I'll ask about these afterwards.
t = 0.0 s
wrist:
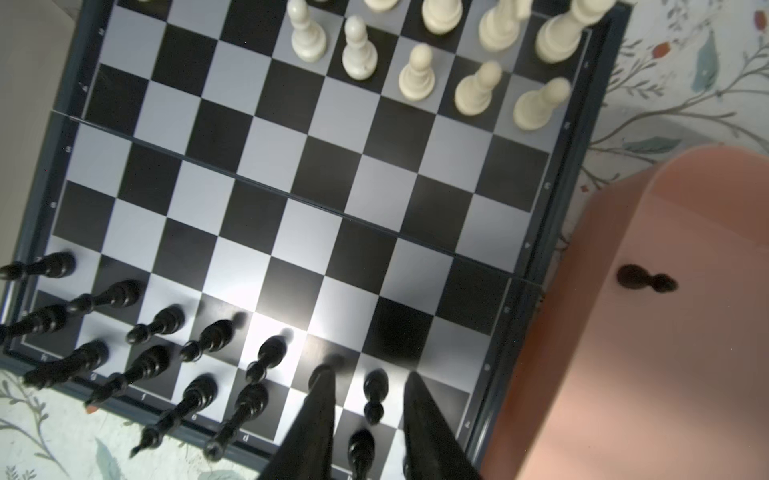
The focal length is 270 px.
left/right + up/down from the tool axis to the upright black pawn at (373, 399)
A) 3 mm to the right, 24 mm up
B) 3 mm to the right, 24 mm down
B
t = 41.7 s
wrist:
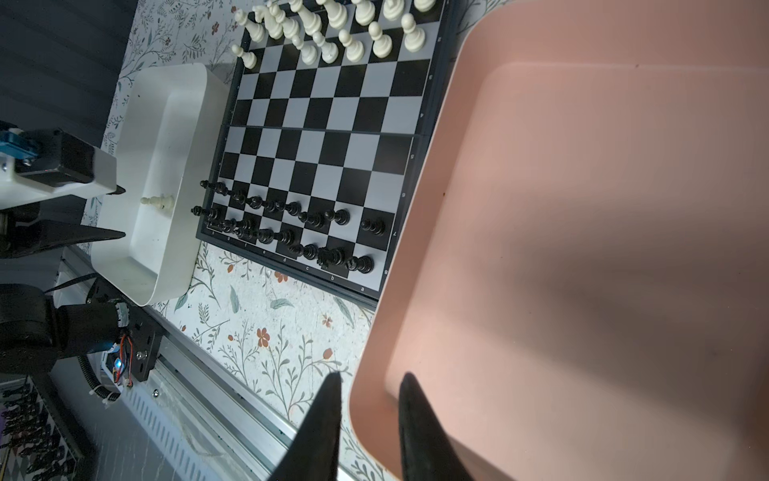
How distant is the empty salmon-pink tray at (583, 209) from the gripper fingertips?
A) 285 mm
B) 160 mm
B
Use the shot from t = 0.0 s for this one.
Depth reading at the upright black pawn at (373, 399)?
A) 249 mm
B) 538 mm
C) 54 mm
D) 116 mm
D
